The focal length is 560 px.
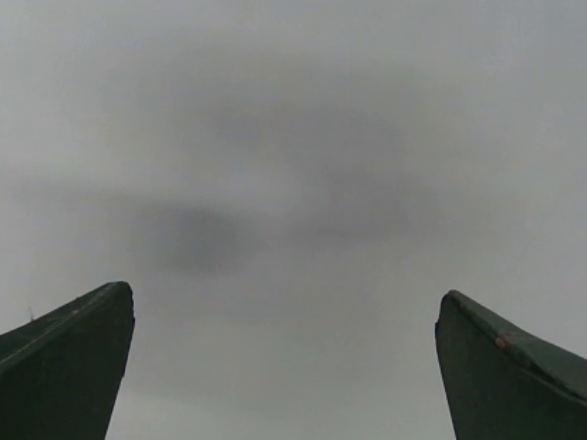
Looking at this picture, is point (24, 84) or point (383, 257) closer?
point (24, 84)

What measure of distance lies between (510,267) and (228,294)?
0.382ft

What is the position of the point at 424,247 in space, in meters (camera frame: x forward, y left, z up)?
(0.222, -0.052, -0.011)

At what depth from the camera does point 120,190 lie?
7.92 inches

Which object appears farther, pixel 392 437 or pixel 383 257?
pixel 392 437

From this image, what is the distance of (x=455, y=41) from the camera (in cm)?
20.2

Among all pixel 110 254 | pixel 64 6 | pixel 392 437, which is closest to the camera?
pixel 64 6

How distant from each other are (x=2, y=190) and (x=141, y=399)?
9.6cm

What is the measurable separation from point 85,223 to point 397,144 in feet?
0.387

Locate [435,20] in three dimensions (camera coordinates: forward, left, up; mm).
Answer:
(199, -51, 71)

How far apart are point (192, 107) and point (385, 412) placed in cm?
15.1

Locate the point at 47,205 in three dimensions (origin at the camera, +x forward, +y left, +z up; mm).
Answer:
(199, 87, 5)

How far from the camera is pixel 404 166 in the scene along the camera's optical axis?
0.212 m

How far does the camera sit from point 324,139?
20.6 cm

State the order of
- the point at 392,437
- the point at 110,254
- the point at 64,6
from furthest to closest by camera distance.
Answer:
the point at 392,437 > the point at 110,254 > the point at 64,6

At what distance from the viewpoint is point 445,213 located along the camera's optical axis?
0.720 ft

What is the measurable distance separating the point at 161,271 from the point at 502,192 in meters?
0.136

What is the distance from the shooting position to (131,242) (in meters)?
0.207

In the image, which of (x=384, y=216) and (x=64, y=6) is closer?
(x=64, y=6)

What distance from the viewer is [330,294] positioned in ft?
0.729

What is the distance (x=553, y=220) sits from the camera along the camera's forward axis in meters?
0.226

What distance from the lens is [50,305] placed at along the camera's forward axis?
0.209m

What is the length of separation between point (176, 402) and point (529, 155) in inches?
6.77
